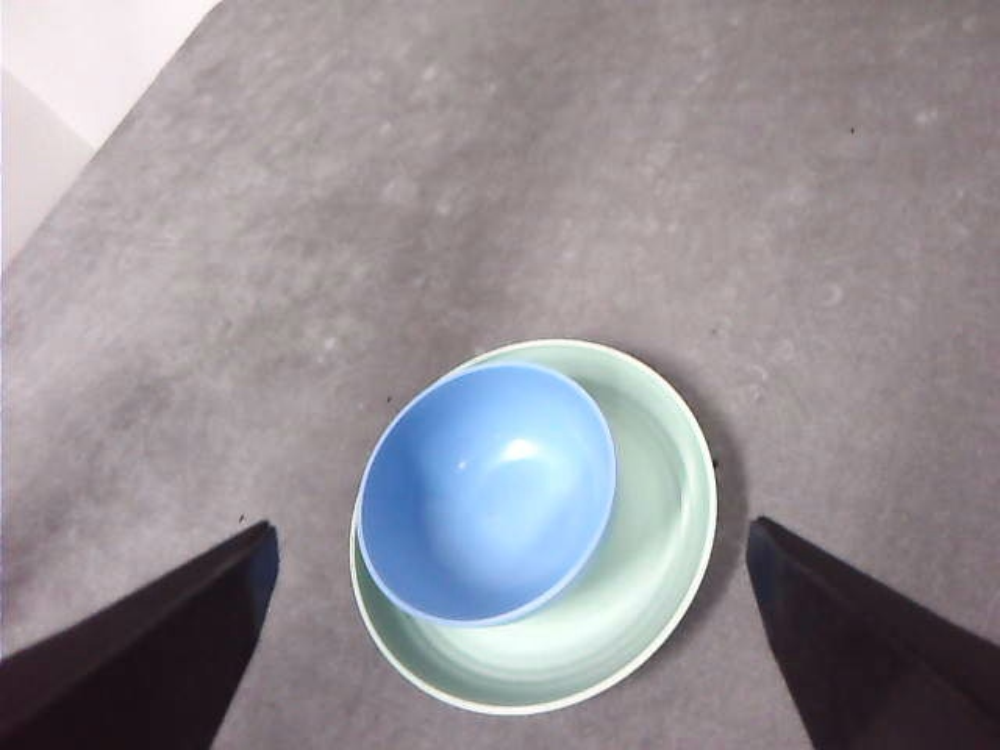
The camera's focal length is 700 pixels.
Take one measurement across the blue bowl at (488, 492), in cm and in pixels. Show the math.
Actual span ≈ 13.2 cm
Opposite edges: (477, 625), (497, 364)
Apparent span = √((497 - 477)² + (625 - 364)²) = 262 px
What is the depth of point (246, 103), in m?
0.740
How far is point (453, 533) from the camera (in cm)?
38.9
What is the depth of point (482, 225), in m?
0.517
